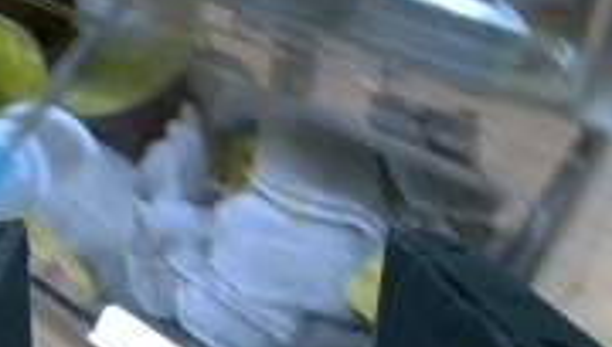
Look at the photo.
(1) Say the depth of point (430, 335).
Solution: About 95 millimeters
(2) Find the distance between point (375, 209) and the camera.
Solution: About 216 millimeters
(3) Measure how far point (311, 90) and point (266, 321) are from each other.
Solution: About 77 millimeters
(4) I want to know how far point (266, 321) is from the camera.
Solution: About 190 millimeters
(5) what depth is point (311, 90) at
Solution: About 233 millimeters
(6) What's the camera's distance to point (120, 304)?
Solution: About 191 millimeters
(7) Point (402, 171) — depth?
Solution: About 218 millimeters
